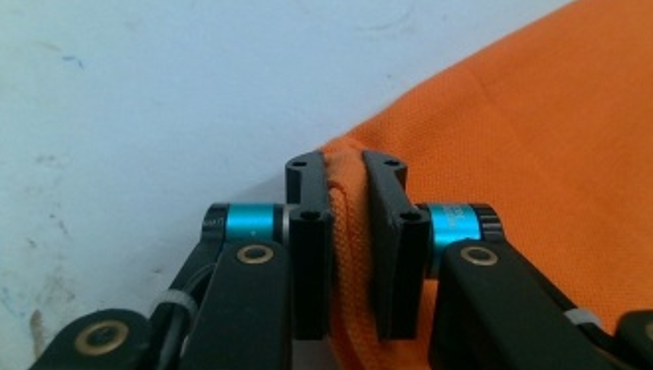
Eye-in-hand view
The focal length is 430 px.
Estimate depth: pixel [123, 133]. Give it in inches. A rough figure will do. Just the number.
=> 5
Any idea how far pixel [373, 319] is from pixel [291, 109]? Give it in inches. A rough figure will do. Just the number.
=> 3
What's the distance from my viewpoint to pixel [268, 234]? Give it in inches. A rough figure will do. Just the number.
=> 3
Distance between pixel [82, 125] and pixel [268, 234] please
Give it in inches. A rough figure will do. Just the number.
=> 3
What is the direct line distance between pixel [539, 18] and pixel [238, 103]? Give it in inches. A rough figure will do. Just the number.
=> 5
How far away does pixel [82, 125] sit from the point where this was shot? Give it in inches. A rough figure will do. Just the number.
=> 5
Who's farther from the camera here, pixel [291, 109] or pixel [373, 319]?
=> pixel [291, 109]
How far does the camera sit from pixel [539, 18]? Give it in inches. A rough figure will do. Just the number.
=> 7
